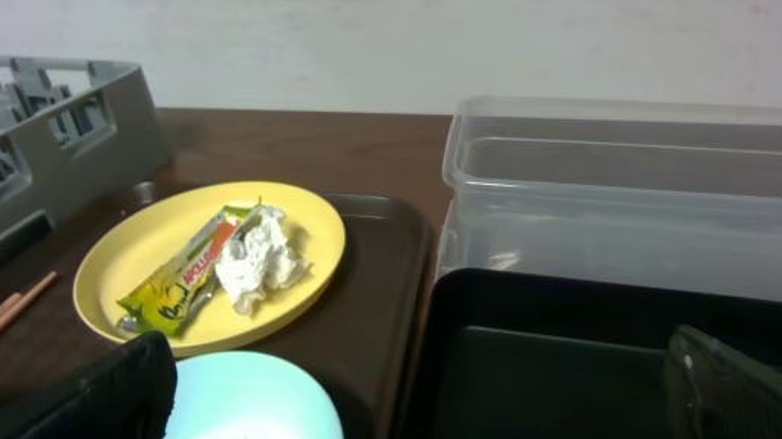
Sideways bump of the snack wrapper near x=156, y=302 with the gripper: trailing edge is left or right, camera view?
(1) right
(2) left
1

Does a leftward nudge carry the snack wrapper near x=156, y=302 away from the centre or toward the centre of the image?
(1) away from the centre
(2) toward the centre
1

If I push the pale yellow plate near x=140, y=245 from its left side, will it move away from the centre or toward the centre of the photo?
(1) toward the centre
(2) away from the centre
1

